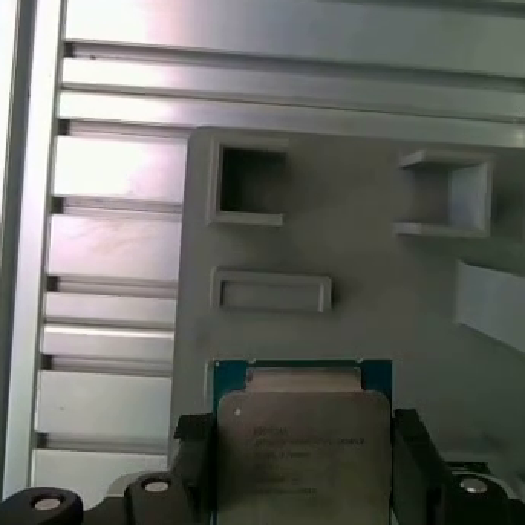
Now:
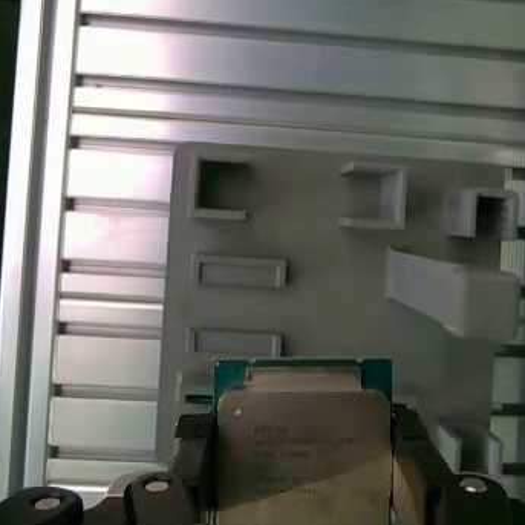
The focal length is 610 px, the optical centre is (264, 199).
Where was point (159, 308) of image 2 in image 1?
[170, 337]
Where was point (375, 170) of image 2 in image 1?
[451, 161]
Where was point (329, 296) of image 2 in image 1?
[385, 321]
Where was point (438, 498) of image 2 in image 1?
on the gripper
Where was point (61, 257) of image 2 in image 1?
[47, 272]
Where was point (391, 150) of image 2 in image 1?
[460, 137]
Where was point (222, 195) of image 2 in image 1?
[252, 194]
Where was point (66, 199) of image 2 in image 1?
[52, 199]
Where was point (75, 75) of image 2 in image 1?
[64, 43]
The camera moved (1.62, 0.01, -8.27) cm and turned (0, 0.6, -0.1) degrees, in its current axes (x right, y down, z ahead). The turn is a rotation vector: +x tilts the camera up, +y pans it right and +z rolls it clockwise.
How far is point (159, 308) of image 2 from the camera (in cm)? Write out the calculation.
Same point in image 1: (170, 337)
Lens distortion: small
With the camera's turn undone = (170, 337) rotated by (0, -0.6, 0.1) degrees = (163, 337)
Disparity in y = 337 - 308 = 29 px
Pixels from centre = 337 - 199 = 138 px
Depth = (focal length * move down - pixels from centre * move ahead) / disparity = (610 * 0.01 - 138 * (-8.27)) / 29 = (6.1 - (-1141.26)) / 29 = 1147.36 / 29 = 39.6 cm
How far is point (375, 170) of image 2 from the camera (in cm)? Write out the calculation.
Same point in image 1: (451, 161)
Lens distortion: small
With the camera's turn undone = (451, 161) rotated by (0, -0.6, 0.1) degrees = (444, 161)
Disparity in x = 444 - 375 = 69 px
Pixels from centre = 444 - 264 = 180 px
Depth = (focal length * move right - pixels from centre * move ahead) / disparity = (610 * 1.62 - 180 * (-8.27)) / 69 = (988.2 - (-1488.6)) / 69 = 2476.8 / 69 = 35.9 cm
